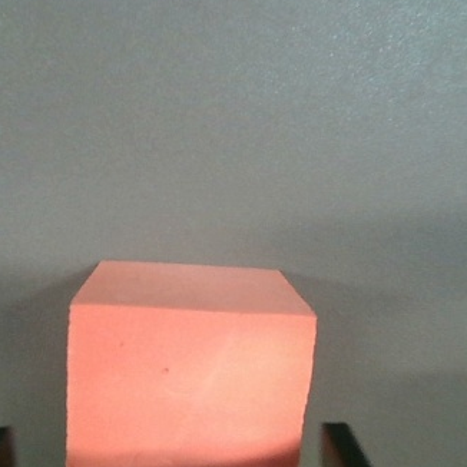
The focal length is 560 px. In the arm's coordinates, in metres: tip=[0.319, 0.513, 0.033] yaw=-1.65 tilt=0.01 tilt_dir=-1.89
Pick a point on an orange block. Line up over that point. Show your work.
Orange block: at (189, 388)
Going straight down, the gripper lands at: (170, 434)
Offset right in the image ~ 0.006 m
Offset up in the image ~ 0.024 m
Image right, in the arm's axes = (cos(yaw), sin(yaw)) = (cos(-1.65), sin(-1.65)) = (-0.079, -0.997)
Image up, in the arm's axes = (-sin(yaw), cos(yaw)) = (0.997, -0.079)
Move = offset right * image right + offset up * image up = 0.006 * (-0.079, -0.997) + 0.024 * (0.997, -0.079) = (0.023, -0.008) m
Goal = tip + move = (0.319, 0.513) + (0.023, -0.008) = (0.342, 0.505) m
Distance to move = sqrt(0.023**2 + (-0.008)**2) = 0.024 m
Lined up before the move (within 0.02 m)? 0.024 >= 0.02, so no
